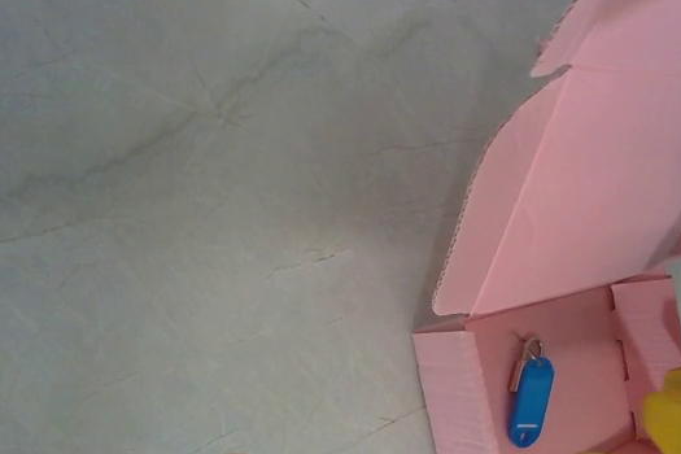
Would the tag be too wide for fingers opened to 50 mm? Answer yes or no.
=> No
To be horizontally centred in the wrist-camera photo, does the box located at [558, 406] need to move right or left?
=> left
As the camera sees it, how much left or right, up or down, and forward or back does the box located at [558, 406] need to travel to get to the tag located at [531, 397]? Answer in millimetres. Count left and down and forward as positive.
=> [22, -11, -27]
